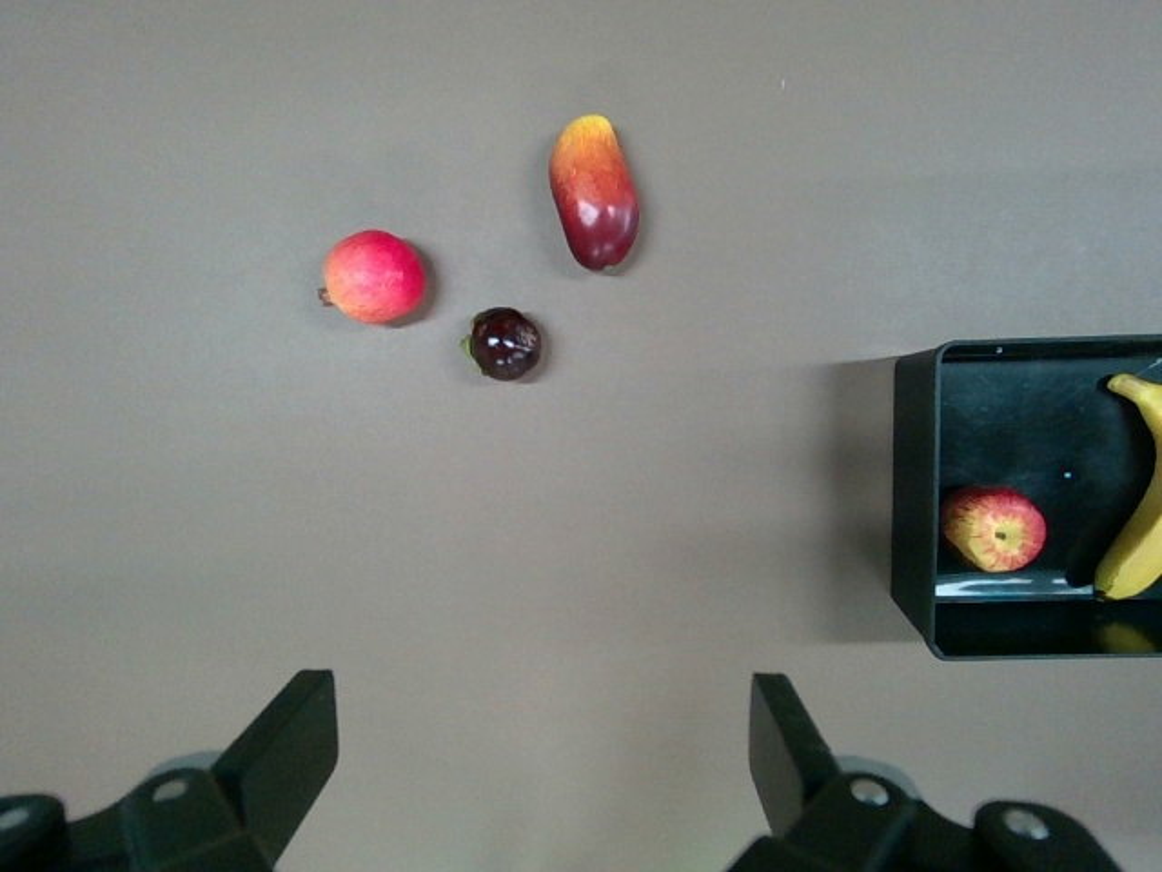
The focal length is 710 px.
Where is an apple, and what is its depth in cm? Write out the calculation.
Location: (994, 527)
Opposite edges: (994, 487), (994, 571)
Apparent size = 571 - 487 = 84 px
Real size ~ 6.7 cm
Distance = focal length * real size / apparent size = 710 * 6.7 / 84 = 56.6 cm
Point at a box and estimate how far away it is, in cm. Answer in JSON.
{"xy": [912, 511], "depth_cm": 56.5}
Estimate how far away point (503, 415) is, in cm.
62.8
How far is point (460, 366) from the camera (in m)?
0.625
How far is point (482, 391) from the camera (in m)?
0.626
